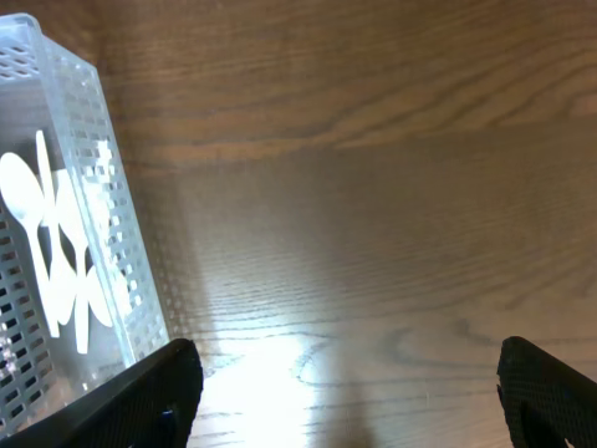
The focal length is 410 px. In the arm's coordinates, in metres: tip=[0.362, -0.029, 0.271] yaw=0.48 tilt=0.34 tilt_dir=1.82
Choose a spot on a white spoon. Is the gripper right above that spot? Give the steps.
White spoon: at (24, 199)
Going straight down, the gripper lands at: (319, 228)
Gap right in the image ≈ -0.250 m
Gap up in the image ≈ 0.028 m
Image right, in the arm's axes = (cos(yaw), sin(yaw)) = (cos(0.48), sin(0.48)) = (0.887, 0.462)
Image up, in the arm's axes = (-sin(yaw), cos(yaw)) = (-0.462, 0.887)
Move = gap right · image right + gap up · image up = -0.250 · (0.887, 0.462) + 0.028 · (-0.462, 0.887) = (-0.235, -0.091) m
New position = tip + move = (0.362, -0.029) + (-0.235, -0.091) = (0.127, -0.120) m
Length of the move = √((-0.235)² + (-0.091)²) = 0.252 m
Lined up (within 0.02 m)? 0.252 ≥ 0.02, so no
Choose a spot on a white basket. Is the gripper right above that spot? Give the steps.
White basket: at (24, 86)
Going straight down, the gripper lands at: (319, 228)
Gap right in the image ≈ -0.249 m
Gap up in the image ≈ 0.123 m
Image right, in the arm's axes = (cos(yaw), sin(yaw)) = (cos(0.48), sin(0.48)) = (0.887, 0.462)
Image up, in the arm's axes = (-sin(yaw), cos(yaw)) = (-0.462, 0.887)
Move = gap right · image right + gap up · image up = -0.249 · (0.887, 0.462) + 0.123 · (-0.462, 0.887) = (-0.278, -0.006) m
New position = tip + move = (0.362, -0.029) + (-0.278, -0.006) = (0.084, -0.035) m
Length of the move = √((-0.278)² + (-0.006)²) = 0.278 m
Lined up (within 0.02 m)? 0.278 ≥ 0.02, so no
